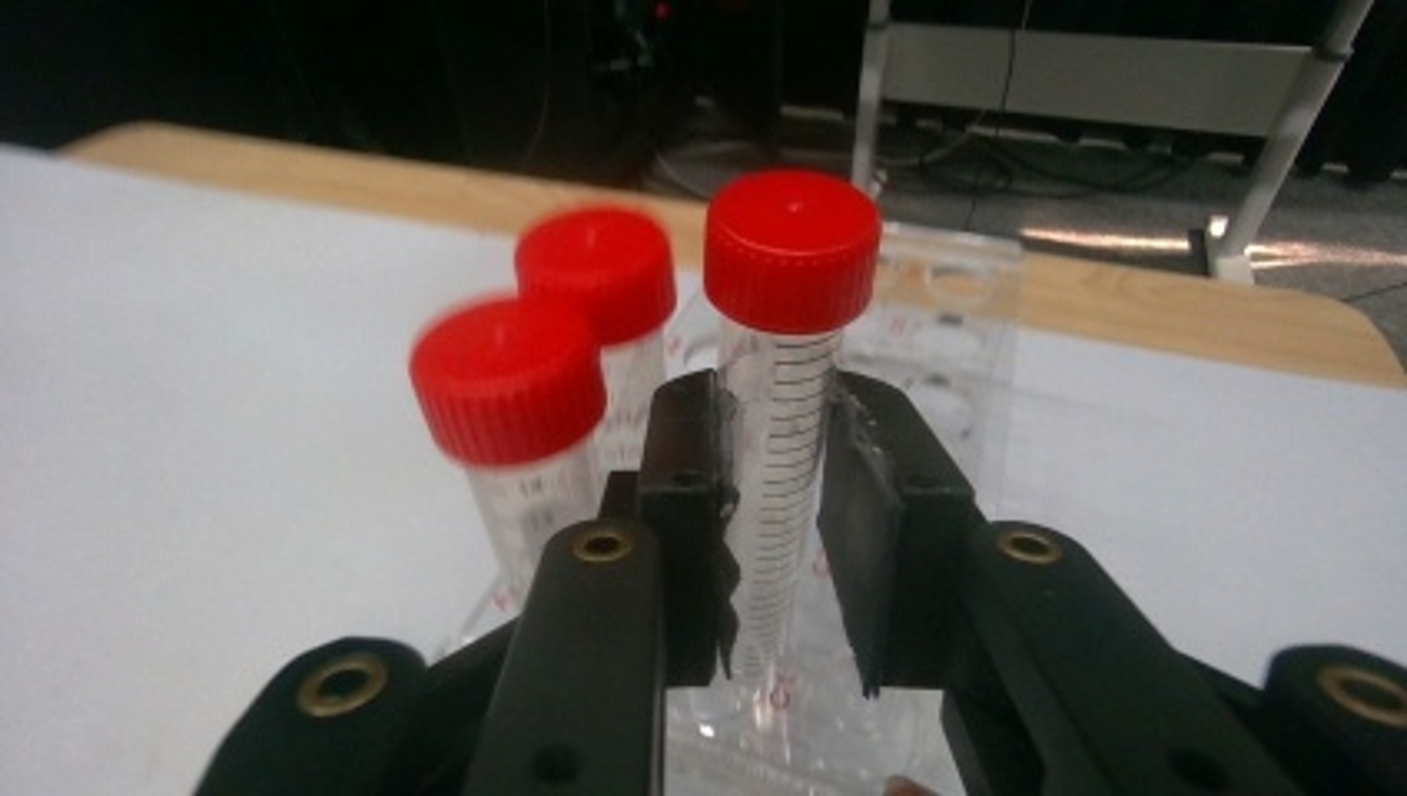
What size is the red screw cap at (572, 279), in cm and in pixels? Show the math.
Actual span ≈ 2.0 cm
Endpoints: (519, 287), (670, 266)
Span in the image = √((670 - 519)² + (287 - 266)²) = 152 px
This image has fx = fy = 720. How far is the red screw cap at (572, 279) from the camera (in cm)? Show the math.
Depth = focal length · actual span / span in the image = 720 · 2.0 / 152 = 9.5 cm
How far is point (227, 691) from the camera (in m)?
0.185
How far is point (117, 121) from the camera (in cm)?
108.8
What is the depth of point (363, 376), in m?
0.281
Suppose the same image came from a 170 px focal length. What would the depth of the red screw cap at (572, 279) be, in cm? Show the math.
Depth = focal length · actual span / span in the image = 170 · 2.0 / 152 = 2.2 cm
